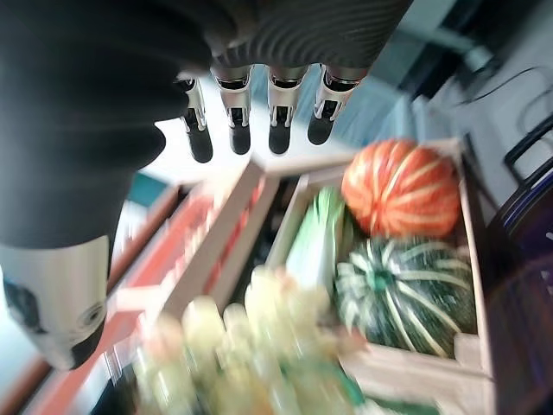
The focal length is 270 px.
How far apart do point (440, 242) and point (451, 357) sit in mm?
167

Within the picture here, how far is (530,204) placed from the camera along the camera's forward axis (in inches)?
16.72

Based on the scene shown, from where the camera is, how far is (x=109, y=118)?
0.05 meters

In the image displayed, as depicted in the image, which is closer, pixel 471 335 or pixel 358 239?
pixel 471 335

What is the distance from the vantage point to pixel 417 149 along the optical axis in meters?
0.48

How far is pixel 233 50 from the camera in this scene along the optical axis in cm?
8.0

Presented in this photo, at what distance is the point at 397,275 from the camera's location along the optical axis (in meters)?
0.43

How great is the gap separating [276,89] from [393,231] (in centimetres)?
46.2

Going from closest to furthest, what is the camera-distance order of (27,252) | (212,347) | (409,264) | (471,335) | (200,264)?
1. (27,252)
2. (212,347)
3. (471,335)
4. (409,264)
5. (200,264)

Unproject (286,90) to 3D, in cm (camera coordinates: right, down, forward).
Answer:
(1.2, -6.2, 13.1)

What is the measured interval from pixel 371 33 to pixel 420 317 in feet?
1.32

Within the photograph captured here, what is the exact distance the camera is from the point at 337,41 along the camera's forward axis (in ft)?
0.25

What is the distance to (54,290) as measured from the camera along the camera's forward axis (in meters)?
0.06

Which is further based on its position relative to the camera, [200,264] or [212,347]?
[200,264]

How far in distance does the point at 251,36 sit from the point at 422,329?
1.391 ft

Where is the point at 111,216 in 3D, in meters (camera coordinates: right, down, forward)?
(-0.034, -0.001, 0.063)

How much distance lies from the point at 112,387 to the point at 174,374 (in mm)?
46

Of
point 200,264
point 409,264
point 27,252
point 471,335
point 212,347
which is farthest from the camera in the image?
point 200,264

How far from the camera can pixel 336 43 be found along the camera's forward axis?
78 mm

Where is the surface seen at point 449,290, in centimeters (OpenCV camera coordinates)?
(26.2, 9.7, 38.5)

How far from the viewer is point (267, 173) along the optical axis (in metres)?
0.73

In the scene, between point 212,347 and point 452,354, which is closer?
point 212,347
